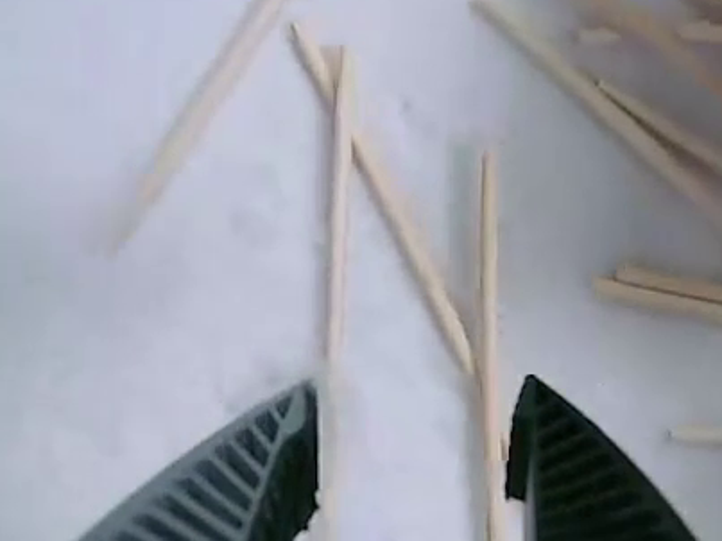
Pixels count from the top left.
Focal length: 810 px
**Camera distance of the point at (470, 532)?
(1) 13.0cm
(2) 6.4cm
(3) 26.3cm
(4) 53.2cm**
(3)

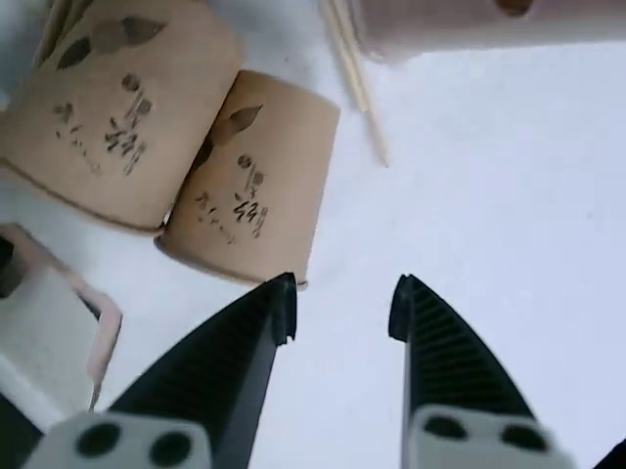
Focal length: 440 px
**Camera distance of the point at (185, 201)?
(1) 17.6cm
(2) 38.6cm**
(1)

